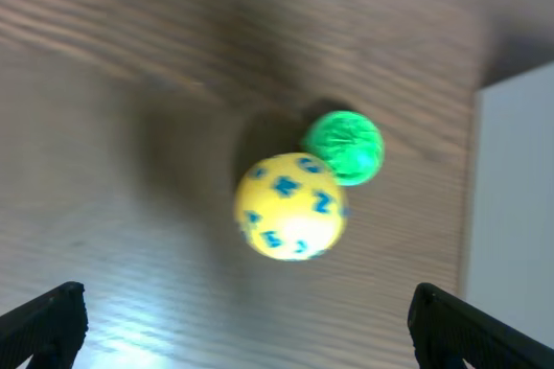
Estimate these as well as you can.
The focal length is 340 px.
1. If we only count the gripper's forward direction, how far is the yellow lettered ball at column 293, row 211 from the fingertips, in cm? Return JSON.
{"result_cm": 8.6}
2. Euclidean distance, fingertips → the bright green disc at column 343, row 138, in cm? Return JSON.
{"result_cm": 16.2}
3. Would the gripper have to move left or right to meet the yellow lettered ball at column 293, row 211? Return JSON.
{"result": "right"}
